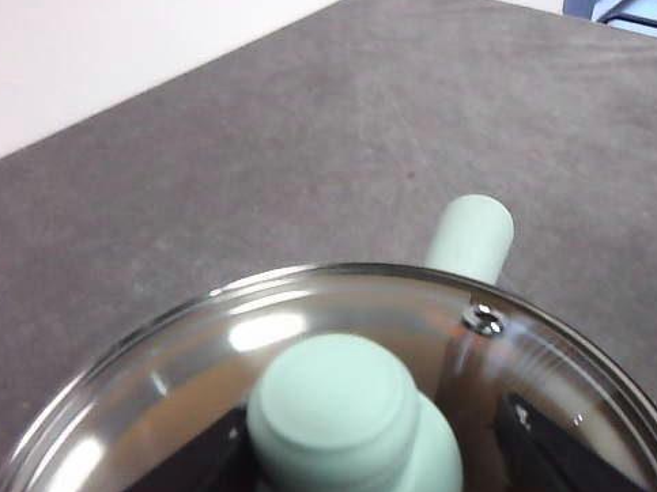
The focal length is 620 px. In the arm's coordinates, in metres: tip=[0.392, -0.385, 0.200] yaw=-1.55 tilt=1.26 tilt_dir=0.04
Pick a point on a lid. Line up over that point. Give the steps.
Lid: at (344, 392)
Where the gripper would land: (381, 394)
Error right in the image ≈ -0.004 m
Error up in the image ≈ -0.017 m
Image right, in the arm's axes = (cos(yaw), sin(yaw)) = (cos(-1.55), sin(-1.55)) = (0.021, -1.000)
Image up, in the arm's axes = (-sin(yaw), cos(yaw)) = (1.000, 0.021)
Move = error right × image right + error up × image up = -0.004 × (0.021, -1.000) + (-0.017) × (1.000, 0.021) = (-0.017, 0.004) m
Goal = tip + move = (0.392, -0.385) + (-0.017, 0.004) = (0.375, -0.381) m
Distance to move = √((-0.017)² + 0.004²) = 0.017 m
Lined up already (within 0.02 m)? 0.017 < 0.02, so yes
